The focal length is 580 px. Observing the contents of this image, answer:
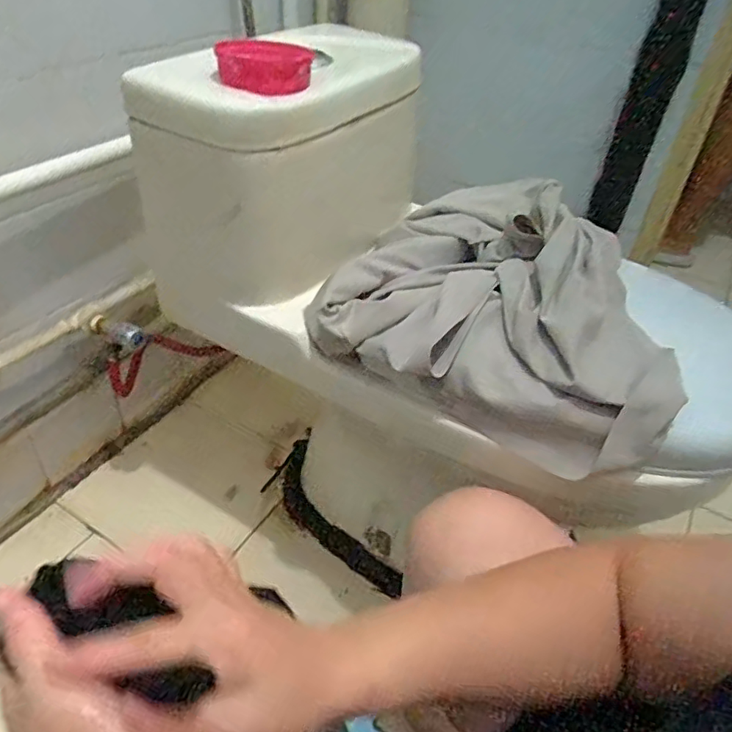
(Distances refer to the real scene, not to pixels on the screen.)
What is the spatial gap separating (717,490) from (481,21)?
0.564 meters

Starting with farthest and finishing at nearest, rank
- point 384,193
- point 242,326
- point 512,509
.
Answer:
point 384,193 > point 242,326 > point 512,509

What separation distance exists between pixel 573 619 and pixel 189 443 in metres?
0.810

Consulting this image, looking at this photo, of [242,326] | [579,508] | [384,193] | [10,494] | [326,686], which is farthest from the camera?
[10,494]

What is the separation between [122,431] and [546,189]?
2.659ft

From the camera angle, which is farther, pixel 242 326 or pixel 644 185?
pixel 644 185

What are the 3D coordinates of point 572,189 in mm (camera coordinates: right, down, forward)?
(365, -312, 1034)

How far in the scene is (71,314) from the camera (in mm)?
816

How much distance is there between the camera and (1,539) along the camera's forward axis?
2.951 feet

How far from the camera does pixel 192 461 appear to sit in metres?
1.016

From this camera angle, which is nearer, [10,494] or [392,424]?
[392,424]

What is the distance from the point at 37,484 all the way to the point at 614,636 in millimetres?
888

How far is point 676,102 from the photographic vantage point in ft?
2.762

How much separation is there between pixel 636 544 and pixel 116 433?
0.895 metres

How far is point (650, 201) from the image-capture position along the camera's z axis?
3.643 feet

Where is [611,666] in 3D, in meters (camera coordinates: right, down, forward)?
(0.151, 0.184, 0.358)

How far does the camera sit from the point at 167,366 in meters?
1.086

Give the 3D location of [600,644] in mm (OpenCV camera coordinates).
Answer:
(145, 172, 361)

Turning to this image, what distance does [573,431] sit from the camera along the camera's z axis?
52.4 cm

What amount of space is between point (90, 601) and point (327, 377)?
375 millimetres

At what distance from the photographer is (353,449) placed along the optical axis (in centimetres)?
88.5

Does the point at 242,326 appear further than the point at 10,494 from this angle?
No

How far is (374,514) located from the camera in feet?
2.810
